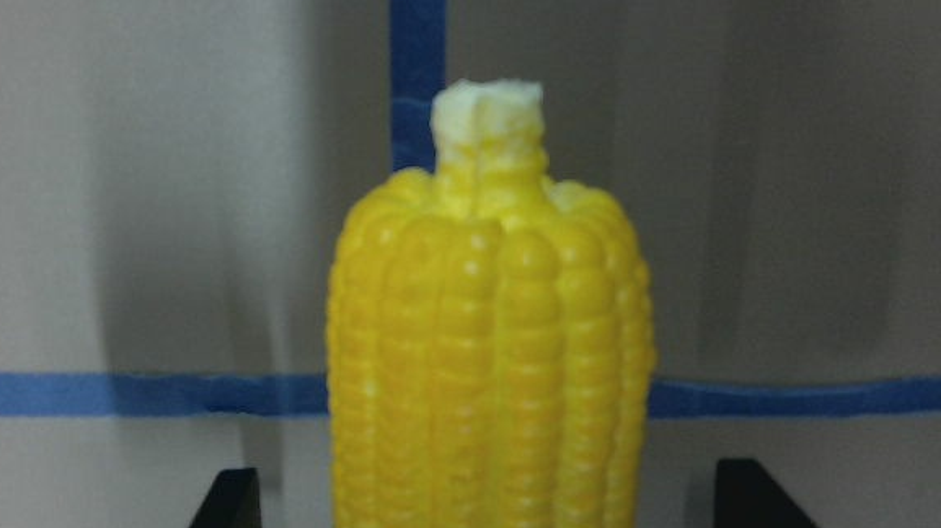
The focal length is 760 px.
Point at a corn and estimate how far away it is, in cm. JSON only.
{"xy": [493, 351], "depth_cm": 10.3}
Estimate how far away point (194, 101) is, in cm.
13.9
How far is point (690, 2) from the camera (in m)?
0.135
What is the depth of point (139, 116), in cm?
14.0
